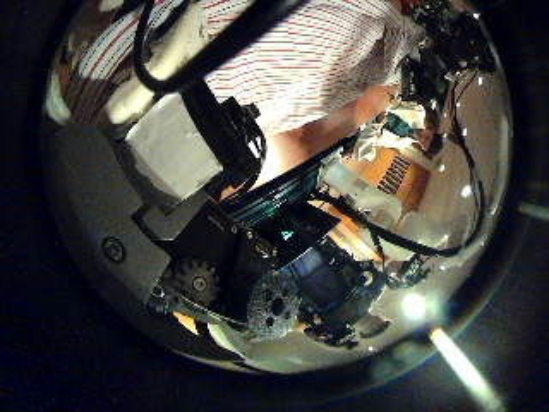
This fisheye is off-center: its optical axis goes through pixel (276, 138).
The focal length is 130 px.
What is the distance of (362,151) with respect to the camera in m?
0.80

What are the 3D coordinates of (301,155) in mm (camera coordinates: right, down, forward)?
(48, 32, 252)

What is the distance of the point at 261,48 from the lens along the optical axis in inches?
4.29

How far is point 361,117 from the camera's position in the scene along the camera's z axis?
13.69 inches

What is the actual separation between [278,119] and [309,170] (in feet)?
0.97

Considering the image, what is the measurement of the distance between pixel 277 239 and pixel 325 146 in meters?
0.41

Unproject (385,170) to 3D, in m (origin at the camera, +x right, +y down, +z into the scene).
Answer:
(4.142, 1.214, 3.937)

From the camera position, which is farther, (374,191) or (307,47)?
(374,191)

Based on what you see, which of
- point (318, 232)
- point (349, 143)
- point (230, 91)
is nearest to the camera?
point (230, 91)

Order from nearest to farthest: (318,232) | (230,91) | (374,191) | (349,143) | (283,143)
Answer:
(230,91)
(283,143)
(374,191)
(318,232)
(349,143)

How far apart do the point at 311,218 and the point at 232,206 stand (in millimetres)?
325

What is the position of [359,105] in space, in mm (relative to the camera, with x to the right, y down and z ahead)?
(223, -90, 307)

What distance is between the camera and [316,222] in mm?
434

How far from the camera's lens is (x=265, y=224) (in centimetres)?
42.8

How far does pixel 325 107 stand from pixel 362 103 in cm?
18.6

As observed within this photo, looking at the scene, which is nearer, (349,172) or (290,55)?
(290,55)

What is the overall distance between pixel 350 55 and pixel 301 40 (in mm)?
129

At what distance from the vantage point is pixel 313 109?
206 mm

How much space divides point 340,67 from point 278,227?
22.10 inches

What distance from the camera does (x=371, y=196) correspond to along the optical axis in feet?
1.09

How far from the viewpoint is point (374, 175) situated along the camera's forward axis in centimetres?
414.9

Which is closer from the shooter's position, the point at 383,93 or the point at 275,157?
the point at 275,157

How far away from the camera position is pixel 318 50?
0.477 ft
